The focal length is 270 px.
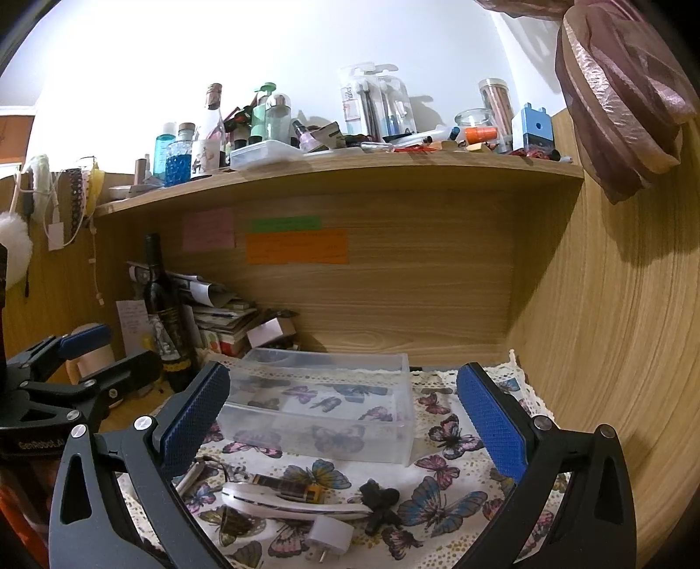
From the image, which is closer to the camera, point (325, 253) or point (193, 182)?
point (193, 182)

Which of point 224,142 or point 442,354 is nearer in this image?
point 224,142

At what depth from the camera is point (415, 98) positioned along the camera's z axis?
0.41 m

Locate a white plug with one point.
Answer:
(328, 541)

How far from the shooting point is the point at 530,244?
36.0 cm

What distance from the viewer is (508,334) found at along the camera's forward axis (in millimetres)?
451

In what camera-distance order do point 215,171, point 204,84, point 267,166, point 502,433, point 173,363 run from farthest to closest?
point 204,84 > point 173,363 > point 215,171 > point 267,166 > point 502,433

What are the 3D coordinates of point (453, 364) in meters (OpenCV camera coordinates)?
(0.225, 0.151, 0.506)

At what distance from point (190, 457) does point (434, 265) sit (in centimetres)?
46.9

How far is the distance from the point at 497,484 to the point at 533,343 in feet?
0.76

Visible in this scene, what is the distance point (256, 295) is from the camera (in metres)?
0.55

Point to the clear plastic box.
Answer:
[320, 407]

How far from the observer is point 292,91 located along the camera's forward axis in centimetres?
44.8

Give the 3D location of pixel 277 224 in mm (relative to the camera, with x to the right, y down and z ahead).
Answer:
(-127, -128, 502)

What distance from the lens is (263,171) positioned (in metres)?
0.27

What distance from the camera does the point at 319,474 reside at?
10.30 inches

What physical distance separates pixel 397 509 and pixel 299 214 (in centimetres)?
48.6

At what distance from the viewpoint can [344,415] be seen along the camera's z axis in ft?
1.23

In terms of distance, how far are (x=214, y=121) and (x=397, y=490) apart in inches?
21.17
